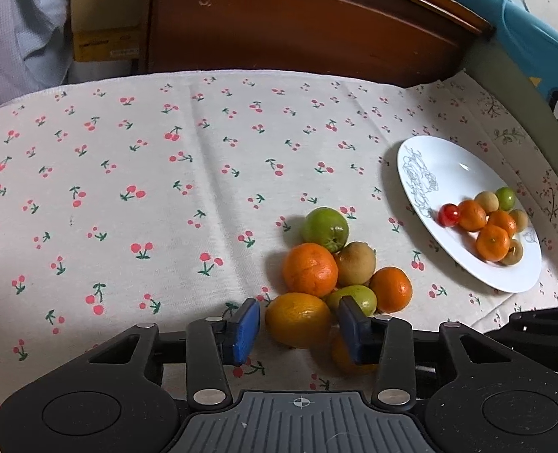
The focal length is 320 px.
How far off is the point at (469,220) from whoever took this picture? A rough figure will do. 25 centimetres
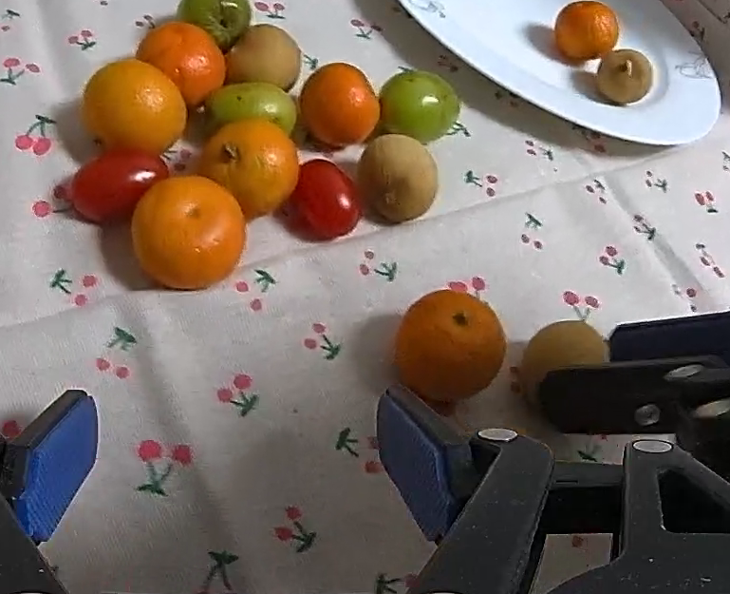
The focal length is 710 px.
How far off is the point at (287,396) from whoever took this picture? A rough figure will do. 20 centimetres
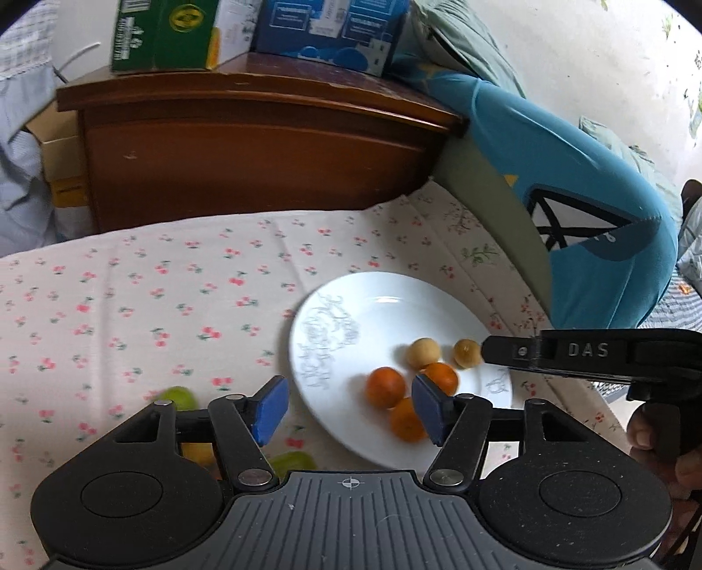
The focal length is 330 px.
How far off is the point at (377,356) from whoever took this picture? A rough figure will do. 28 centimetres
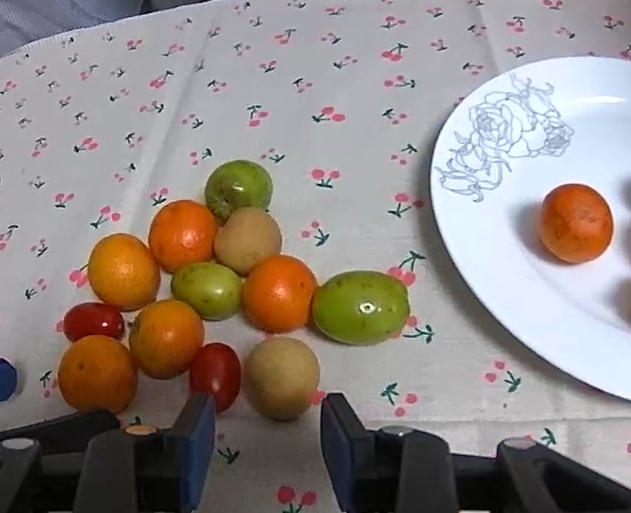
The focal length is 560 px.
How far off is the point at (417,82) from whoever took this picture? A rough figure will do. 31 centimetres
